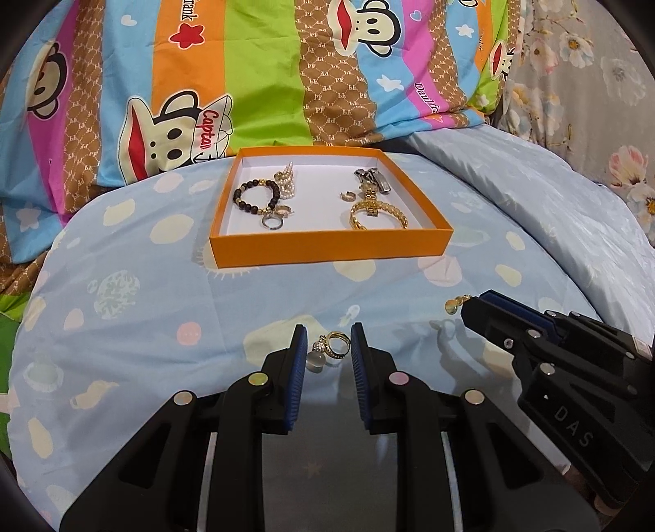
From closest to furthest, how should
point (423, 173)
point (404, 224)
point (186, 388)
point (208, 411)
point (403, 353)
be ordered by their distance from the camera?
point (208, 411) < point (186, 388) < point (403, 353) < point (404, 224) < point (423, 173)

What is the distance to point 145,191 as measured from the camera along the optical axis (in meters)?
0.272

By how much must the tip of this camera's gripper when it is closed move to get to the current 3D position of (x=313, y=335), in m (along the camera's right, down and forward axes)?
(-0.008, 0.010, 0.025)

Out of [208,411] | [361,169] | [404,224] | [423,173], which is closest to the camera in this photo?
[208,411]

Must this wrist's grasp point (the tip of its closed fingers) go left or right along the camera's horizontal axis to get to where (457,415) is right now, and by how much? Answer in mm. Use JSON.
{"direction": "right", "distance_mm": 41}

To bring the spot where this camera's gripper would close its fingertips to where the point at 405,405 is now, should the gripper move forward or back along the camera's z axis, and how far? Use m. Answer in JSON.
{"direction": "back", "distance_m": 0.065}

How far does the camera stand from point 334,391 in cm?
13.4

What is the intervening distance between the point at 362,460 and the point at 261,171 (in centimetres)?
33.9

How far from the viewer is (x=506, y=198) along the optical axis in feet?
1.001

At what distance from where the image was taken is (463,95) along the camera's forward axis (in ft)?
1.746

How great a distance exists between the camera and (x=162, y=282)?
0.174 meters

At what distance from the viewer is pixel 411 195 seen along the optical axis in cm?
27.6

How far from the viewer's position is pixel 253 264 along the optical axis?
0.638 feet

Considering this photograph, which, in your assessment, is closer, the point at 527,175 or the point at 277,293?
the point at 277,293

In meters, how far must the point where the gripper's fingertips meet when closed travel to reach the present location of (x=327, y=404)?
0.044

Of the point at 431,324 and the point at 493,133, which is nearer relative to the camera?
the point at 431,324

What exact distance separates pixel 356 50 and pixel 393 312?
56.7 centimetres

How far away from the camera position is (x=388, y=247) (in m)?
0.208

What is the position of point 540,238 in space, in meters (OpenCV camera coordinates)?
(0.307, -0.039, 0.265)

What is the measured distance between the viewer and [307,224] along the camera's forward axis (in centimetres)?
24.4

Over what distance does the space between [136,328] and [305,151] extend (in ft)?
0.999

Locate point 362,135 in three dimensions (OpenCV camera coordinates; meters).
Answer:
(0.069, -0.258, 0.449)

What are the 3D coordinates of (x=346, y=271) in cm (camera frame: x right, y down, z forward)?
(1.5, 0.4, 20.2)

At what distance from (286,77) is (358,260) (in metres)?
0.387

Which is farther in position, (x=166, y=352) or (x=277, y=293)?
(x=277, y=293)

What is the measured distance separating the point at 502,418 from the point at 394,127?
52.5cm

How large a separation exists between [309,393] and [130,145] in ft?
1.441
